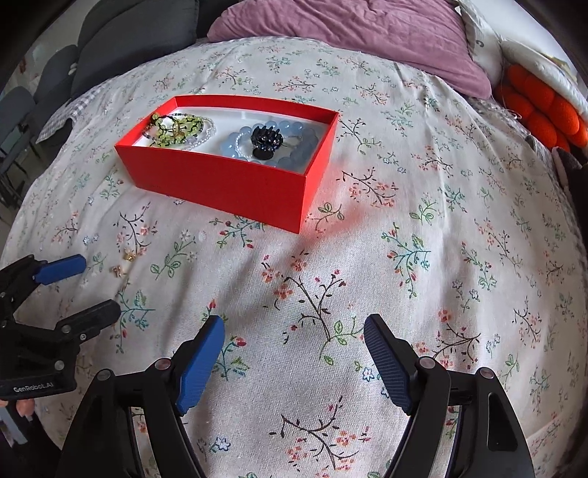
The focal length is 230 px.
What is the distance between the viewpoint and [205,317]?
0.136 m

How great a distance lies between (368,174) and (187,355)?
200mm

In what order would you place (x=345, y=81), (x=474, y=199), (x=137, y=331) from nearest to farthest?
(x=137, y=331)
(x=474, y=199)
(x=345, y=81)

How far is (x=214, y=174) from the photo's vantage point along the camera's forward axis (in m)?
0.134

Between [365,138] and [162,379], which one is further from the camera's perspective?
[365,138]

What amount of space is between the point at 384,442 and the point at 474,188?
269 mm

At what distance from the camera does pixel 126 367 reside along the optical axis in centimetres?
11.2

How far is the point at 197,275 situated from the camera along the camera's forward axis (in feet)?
0.479

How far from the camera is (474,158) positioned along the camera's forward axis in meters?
0.217

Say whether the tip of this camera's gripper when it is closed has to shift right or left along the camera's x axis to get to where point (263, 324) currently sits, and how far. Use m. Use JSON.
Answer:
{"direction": "left", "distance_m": 0.020}

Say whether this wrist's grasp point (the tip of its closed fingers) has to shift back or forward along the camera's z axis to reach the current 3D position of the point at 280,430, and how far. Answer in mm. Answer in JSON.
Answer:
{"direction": "back", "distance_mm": 29}

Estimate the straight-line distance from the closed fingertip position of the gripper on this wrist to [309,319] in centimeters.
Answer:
1.0

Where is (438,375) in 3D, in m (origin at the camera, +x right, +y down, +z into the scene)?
(0.051, 0.042, 0.061)

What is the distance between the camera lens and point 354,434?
0.324ft

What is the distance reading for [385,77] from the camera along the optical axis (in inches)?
10.21

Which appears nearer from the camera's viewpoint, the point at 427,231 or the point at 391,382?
the point at 391,382

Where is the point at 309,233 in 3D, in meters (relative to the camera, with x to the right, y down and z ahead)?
(0.010, -0.018, 0.163)

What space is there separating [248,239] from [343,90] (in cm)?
26.7

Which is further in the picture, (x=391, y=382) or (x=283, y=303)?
(x=283, y=303)

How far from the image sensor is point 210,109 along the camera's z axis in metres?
0.176

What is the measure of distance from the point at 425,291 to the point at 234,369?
14.0cm

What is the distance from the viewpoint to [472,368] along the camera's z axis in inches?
4.38

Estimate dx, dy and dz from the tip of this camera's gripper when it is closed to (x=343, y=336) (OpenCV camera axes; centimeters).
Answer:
(2.9, 1.1, 0.1)

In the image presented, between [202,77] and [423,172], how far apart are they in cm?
36.9

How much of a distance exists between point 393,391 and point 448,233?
0.519ft

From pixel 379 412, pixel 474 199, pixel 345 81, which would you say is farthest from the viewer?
pixel 345 81

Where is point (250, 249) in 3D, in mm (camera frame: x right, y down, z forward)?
(-30, -6, 154)
